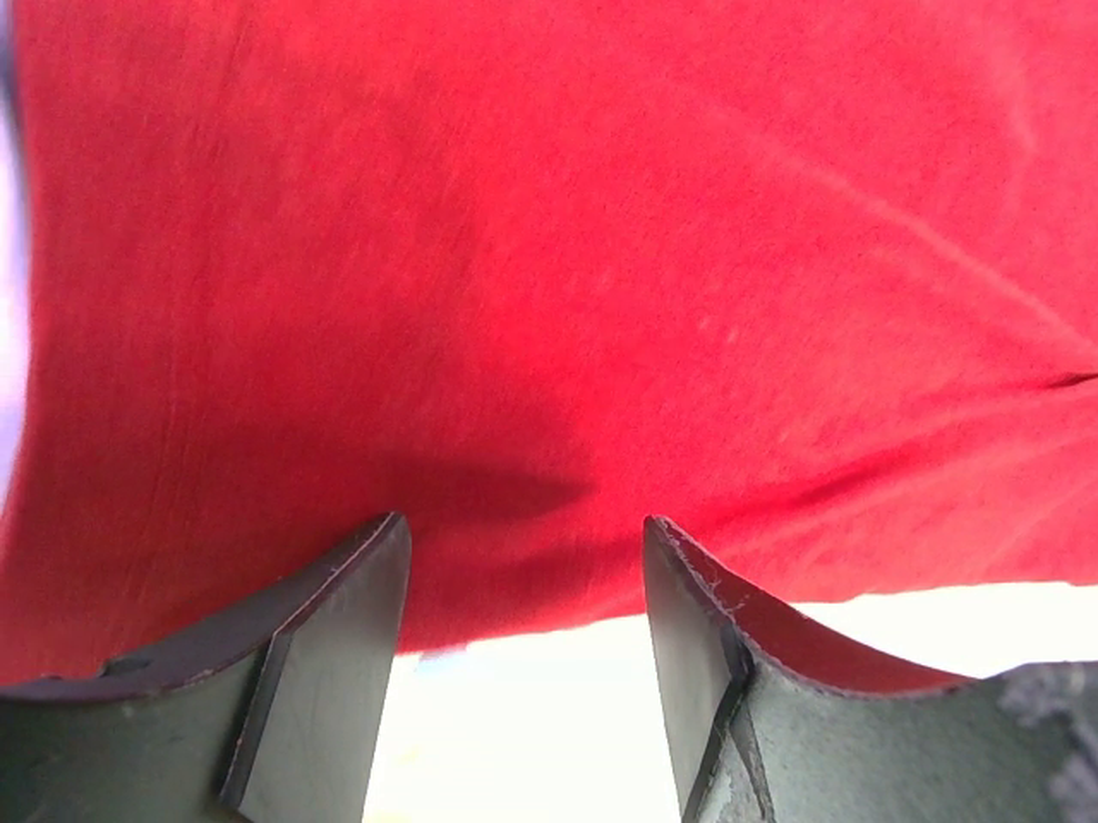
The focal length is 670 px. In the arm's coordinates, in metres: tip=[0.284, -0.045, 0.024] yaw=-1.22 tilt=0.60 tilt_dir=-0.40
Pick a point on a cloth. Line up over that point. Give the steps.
Cloth: pixel (527, 275)
Where the gripper would land: (499, 496)
Offset right in the image ≈ 0.008 m
Offset up in the image ≈ 0.052 m
Image right, in the arm's axes = (cos(yaw), sin(yaw)) = (cos(-1.22), sin(-1.22)) = (0.344, -0.939)
Image up, in the arm's axes = (-sin(yaw), cos(yaw)) = (0.939, 0.344)
Move = offset right × image right + offset up × image up = 0.008 × (0.344, -0.939) + 0.052 × (0.939, 0.344) = (0.052, 0.010) m
New position = tip + move = (0.284, -0.045) + (0.052, 0.010) = (0.336, -0.035) m
Length of the move = √(0.052² + 0.010²) = 0.053 m
Lined up before moving (within 0.02 m)? 0.053 ≥ 0.02, so no
